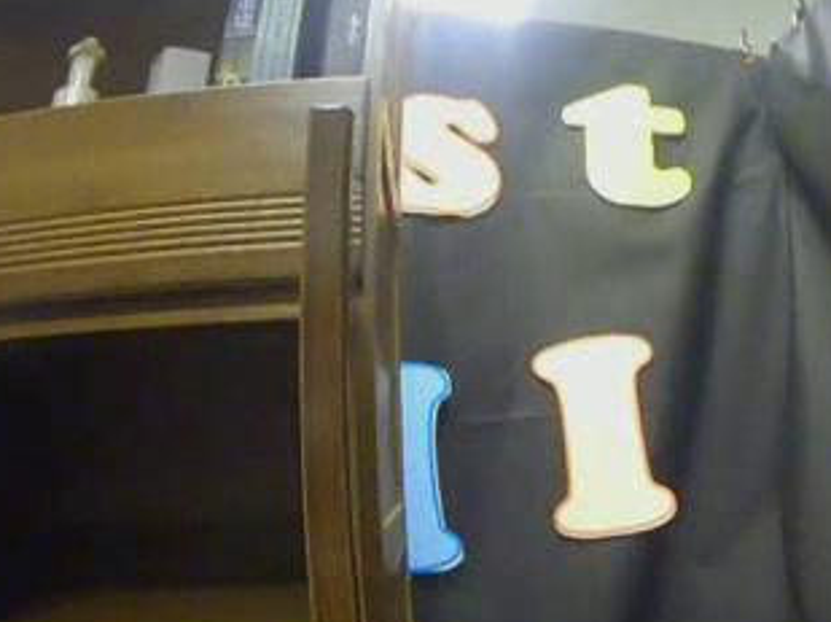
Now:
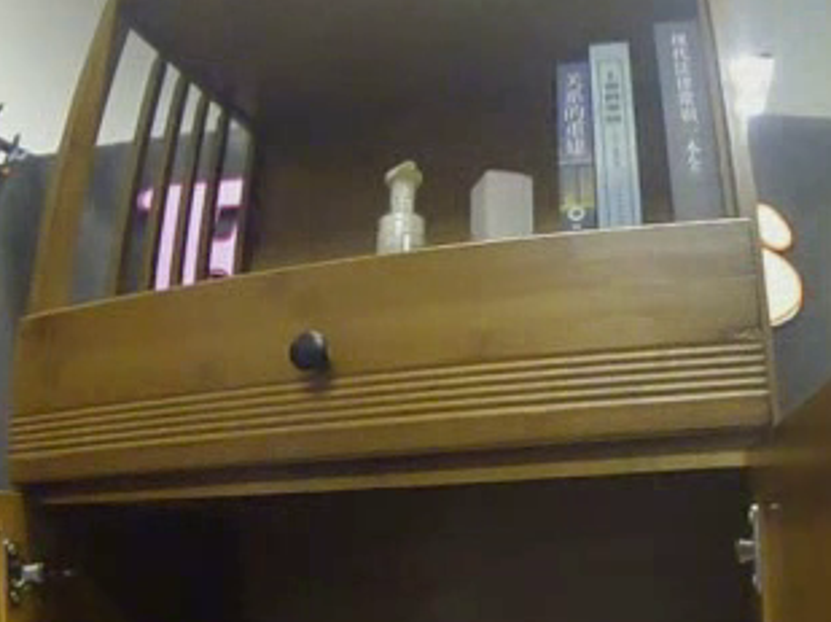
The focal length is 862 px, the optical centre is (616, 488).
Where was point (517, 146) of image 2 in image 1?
[204, 26]
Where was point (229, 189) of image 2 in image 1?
out of view
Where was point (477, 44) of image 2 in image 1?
out of view
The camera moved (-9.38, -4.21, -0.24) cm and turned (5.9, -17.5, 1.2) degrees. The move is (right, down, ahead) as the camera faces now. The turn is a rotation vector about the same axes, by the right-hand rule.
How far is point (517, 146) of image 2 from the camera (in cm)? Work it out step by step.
Match in image 1: (204, 26)
Lens distortion: too large to triangulate
Depth ≈ 86.0 cm
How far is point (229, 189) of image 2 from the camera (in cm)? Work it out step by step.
Match in image 1: out of view, so can't triangulate
Depth ≈ 90.3 cm
